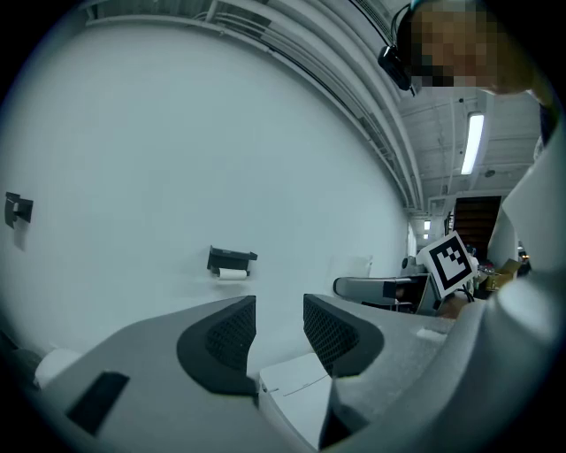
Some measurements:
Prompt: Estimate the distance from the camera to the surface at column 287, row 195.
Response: ~28.9 in

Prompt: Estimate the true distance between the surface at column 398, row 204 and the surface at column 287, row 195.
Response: ~125.4 in

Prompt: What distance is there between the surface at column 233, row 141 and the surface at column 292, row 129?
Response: ~17.1 in

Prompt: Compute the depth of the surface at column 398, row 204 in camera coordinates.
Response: ~98.4 in

